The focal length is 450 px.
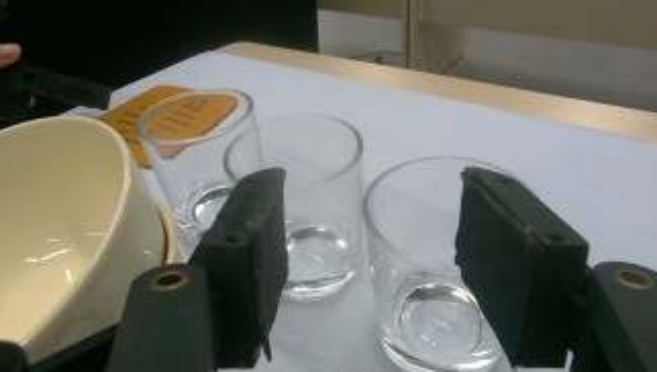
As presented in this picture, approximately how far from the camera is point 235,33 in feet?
4.39

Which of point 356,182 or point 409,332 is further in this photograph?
point 356,182

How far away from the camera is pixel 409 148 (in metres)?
0.38

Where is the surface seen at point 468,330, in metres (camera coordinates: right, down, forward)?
(0.057, 0.058, 0.180)

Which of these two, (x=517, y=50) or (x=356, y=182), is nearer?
(x=356, y=182)

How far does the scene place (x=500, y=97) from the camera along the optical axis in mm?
485

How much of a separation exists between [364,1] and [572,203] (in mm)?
1739

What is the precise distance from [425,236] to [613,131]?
11.43 inches

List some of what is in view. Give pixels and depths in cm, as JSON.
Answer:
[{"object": "bowl", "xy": [11, 223], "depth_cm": 20.0}]

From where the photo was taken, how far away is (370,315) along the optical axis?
0.809 ft

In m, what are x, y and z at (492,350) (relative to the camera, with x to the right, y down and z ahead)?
(0.073, 0.072, 0.197)

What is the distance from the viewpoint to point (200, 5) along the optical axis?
1.21 metres

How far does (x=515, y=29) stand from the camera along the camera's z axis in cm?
155.4

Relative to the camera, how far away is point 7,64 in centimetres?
36.2

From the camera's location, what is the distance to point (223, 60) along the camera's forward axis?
602 millimetres

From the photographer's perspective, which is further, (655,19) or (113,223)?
(655,19)

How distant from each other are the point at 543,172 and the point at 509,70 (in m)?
1.98

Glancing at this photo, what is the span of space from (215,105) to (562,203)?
9.86 inches
